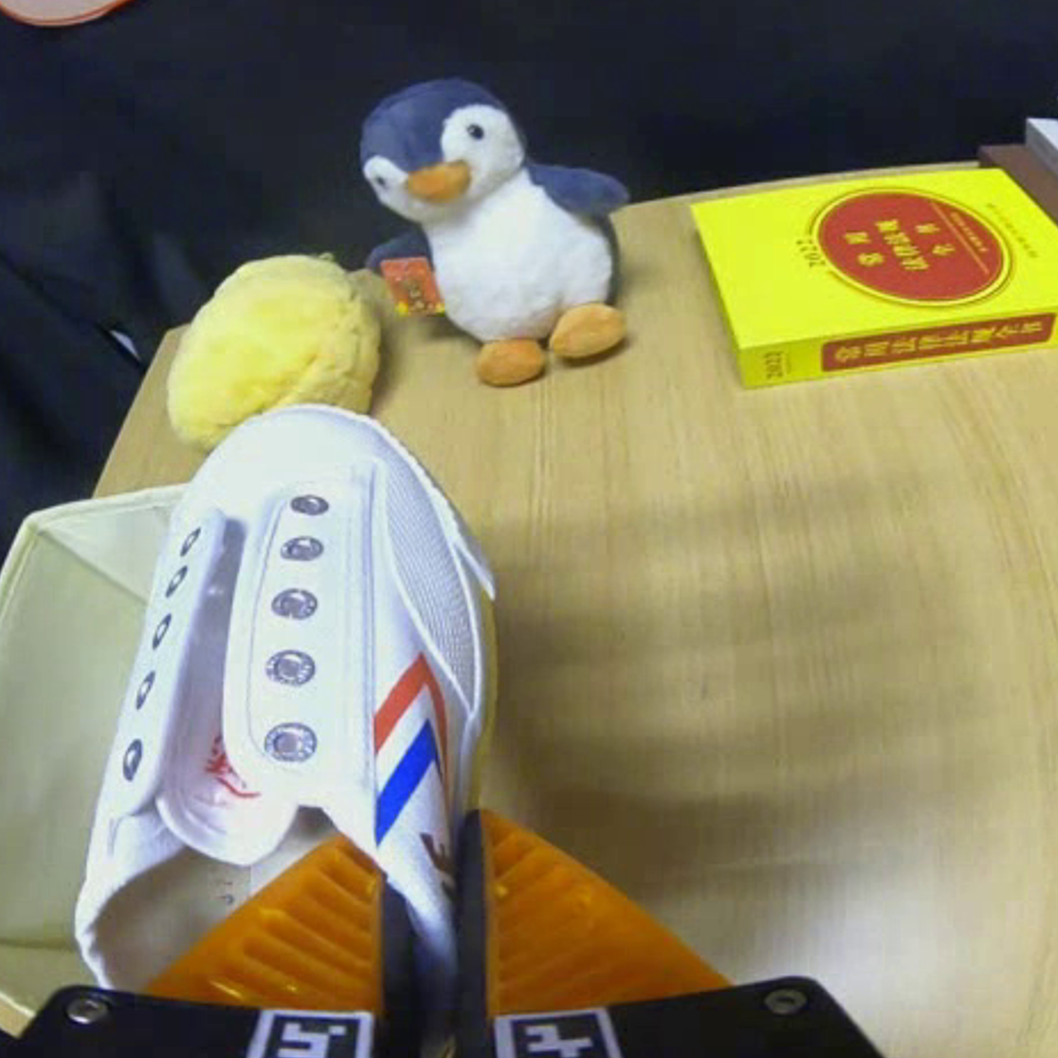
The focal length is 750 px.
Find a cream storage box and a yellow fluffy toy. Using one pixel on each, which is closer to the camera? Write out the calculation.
Cream storage box: pixel (10, 758), depth ≈ 31.3 cm
Yellow fluffy toy: pixel (272, 345), depth ≈ 45.9 cm
Compare the depths: 31.3 < 45.9
Answer: cream storage box
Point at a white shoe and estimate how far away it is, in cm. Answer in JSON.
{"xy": [297, 666], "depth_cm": 14.4}
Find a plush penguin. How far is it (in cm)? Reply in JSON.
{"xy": [493, 229], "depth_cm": 42.3}
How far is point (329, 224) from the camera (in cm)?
78.6
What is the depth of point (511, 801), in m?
0.336
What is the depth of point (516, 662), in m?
0.380
